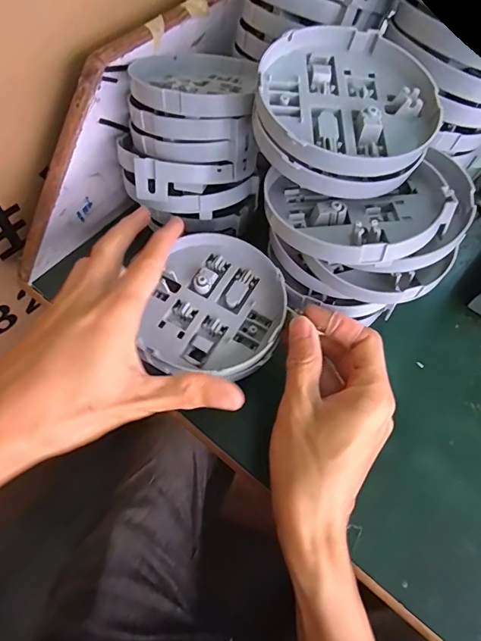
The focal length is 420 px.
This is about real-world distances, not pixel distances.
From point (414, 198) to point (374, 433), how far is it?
0.14m

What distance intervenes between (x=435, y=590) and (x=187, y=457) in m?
0.34

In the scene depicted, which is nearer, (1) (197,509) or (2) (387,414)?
(2) (387,414)

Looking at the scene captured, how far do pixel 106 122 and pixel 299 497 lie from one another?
292mm

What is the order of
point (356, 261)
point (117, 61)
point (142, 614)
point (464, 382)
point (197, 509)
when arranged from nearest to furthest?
point (356, 261), point (117, 61), point (464, 382), point (142, 614), point (197, 509)

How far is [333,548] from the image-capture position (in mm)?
227

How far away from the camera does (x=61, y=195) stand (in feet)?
1.07

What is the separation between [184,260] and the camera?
31.2 centimetres

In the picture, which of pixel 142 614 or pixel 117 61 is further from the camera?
pixel 142 614

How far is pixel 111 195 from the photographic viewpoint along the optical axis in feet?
1.21

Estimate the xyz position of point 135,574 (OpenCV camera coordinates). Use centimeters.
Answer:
(-11.0, 26.6, 44.3)

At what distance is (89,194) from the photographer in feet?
1.15

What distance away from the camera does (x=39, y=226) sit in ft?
1.09

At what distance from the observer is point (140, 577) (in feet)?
1.45

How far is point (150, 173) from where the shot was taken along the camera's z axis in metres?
0.29

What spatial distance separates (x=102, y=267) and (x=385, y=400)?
0.605ft

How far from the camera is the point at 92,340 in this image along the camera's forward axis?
22.4cm

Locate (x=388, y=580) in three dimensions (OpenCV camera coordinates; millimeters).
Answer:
(94, 167, 272)

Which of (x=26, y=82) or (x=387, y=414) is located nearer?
(x=387, y=414)

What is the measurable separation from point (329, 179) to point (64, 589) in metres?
0.49

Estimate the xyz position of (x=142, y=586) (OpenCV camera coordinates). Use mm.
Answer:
(-101, 275, 437)

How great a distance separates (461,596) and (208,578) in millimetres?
503

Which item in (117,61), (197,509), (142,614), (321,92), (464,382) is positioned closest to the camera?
(321,92)
